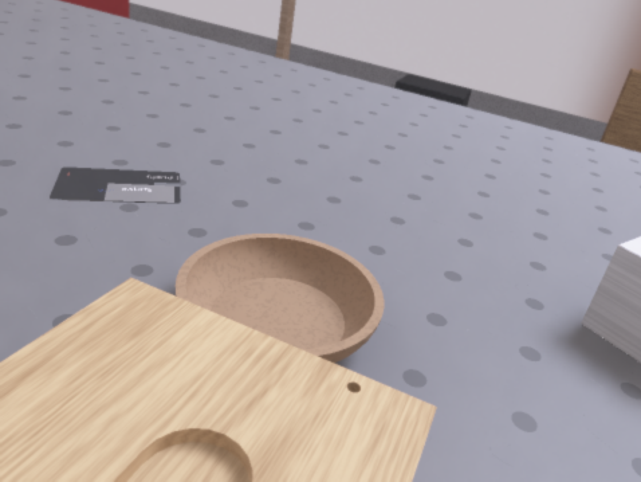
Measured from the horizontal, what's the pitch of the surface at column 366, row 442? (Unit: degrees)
around 0°
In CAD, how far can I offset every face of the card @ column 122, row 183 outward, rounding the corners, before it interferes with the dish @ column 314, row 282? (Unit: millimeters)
around 97 millimeters
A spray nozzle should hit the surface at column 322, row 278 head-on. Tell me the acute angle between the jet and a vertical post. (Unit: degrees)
around 46°
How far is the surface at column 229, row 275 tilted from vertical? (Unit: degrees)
around 46°
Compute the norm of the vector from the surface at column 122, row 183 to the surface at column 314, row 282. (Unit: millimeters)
around 182 millimeters
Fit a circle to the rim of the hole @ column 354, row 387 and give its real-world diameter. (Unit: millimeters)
around 5 millimeters
